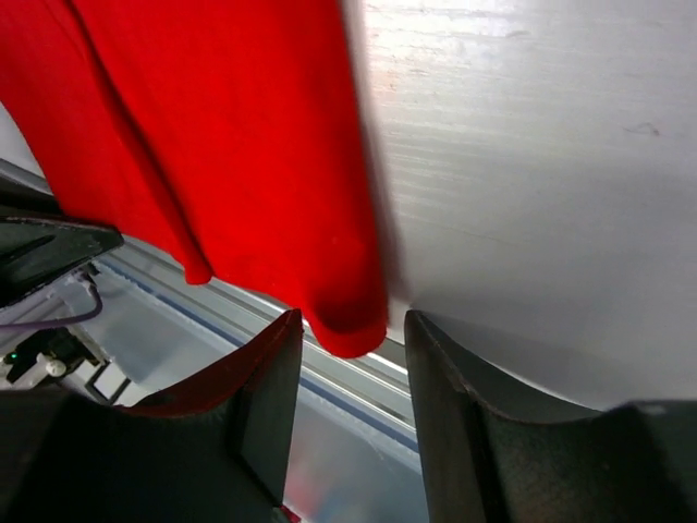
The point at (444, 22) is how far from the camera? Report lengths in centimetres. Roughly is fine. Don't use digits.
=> Eight centimetres.
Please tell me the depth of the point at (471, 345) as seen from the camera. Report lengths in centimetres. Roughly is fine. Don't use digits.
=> Fourteen centimetres.
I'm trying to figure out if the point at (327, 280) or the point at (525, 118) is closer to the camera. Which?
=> The point at (525, 118).
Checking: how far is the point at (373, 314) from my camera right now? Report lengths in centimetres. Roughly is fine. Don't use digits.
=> Fifteen centimetres.
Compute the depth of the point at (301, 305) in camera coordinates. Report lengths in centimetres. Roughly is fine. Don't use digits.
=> Seventeen centimetres.
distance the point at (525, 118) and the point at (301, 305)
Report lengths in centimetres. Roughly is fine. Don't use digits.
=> Eleven centimetres.
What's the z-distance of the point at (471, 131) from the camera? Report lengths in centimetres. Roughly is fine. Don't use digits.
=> Nine centimetres.
